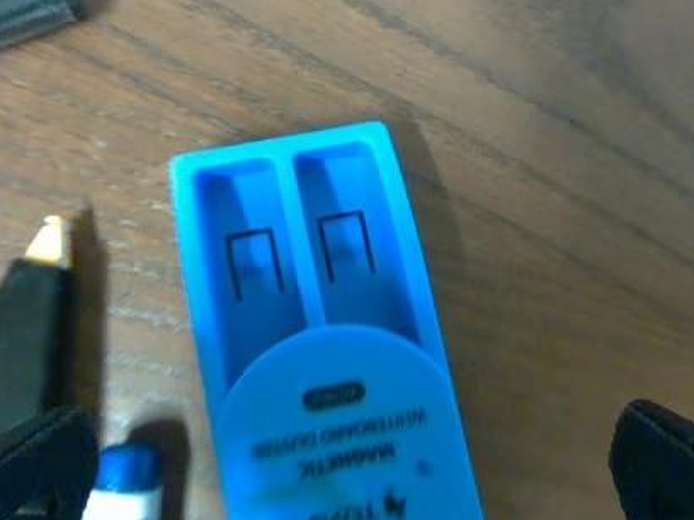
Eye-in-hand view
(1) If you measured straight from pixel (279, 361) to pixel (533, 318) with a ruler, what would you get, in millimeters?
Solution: 73 millimeters
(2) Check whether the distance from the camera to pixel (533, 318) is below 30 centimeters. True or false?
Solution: True
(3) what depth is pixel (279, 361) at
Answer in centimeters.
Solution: 11 centimeters
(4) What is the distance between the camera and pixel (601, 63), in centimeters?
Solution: 16 centimeters
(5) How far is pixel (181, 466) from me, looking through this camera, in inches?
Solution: 5 inches
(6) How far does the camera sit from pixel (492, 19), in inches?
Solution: 6 inches
